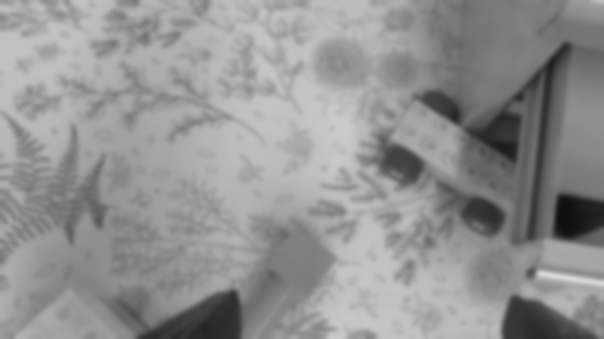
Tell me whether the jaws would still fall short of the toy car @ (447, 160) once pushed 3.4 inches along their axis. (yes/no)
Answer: yes
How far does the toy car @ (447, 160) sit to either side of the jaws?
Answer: right 1.8 inches
